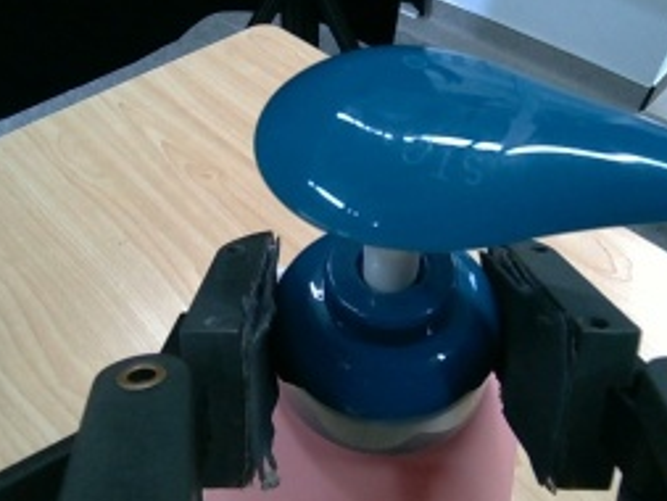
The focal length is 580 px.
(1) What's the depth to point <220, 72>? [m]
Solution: 0.57 meters
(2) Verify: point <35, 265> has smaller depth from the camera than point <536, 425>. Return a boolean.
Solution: False
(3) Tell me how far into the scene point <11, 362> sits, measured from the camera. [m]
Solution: 0.36 meters
